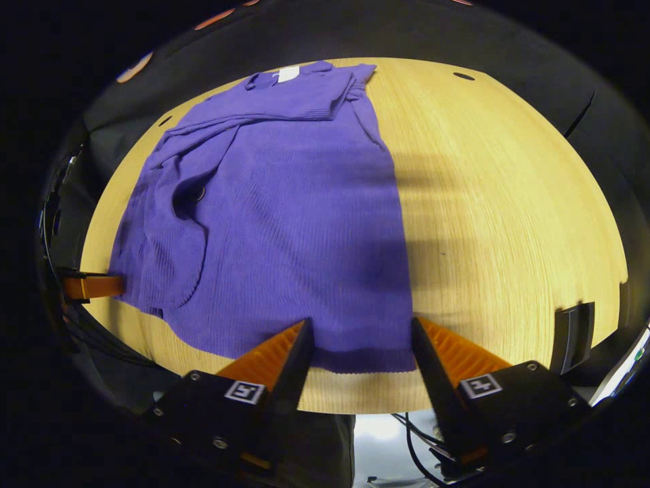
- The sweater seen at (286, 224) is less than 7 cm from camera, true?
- no
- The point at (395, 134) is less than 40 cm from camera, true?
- yes
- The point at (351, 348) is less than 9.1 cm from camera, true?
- no
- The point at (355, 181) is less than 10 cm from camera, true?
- no
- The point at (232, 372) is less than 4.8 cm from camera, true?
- no
